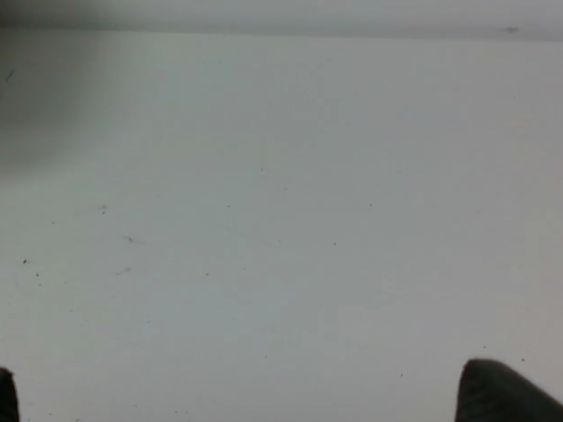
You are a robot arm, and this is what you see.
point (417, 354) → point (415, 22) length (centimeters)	32.3
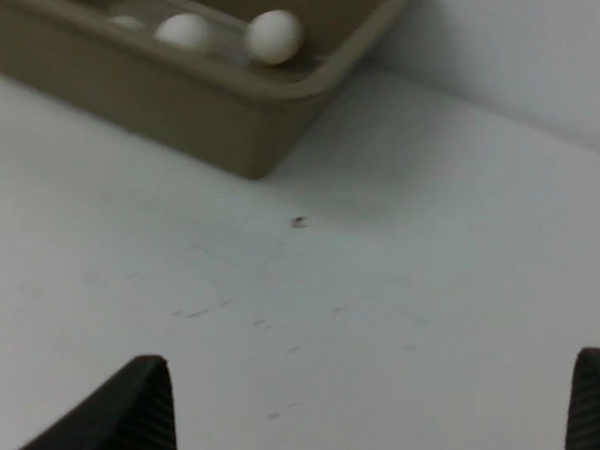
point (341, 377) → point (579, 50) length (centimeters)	32.6
